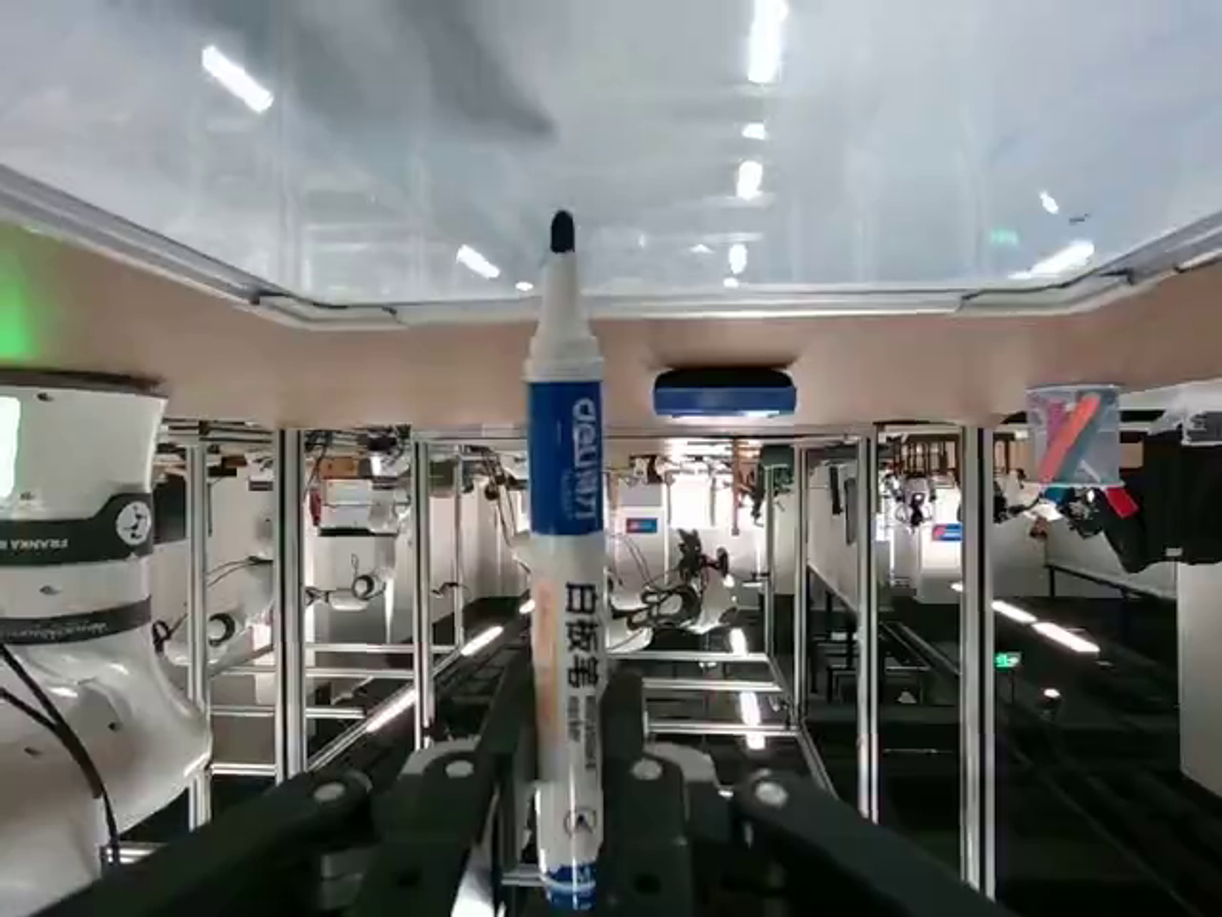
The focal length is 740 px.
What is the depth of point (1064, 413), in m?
0.734
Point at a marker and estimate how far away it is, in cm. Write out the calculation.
Pixel: (564, 572)
Edge pixels: (532, 560), (603, 559)
Size in the image = √((603 − 532)² + (560 − 559)²) = 71 px
Actual size ≈ 1.3 cm
Distance from the camera = focal length × actual size / size in the image = 740 × 1.3 / 71 = 13.5 cm
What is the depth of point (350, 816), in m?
0.102
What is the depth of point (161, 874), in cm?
8.7
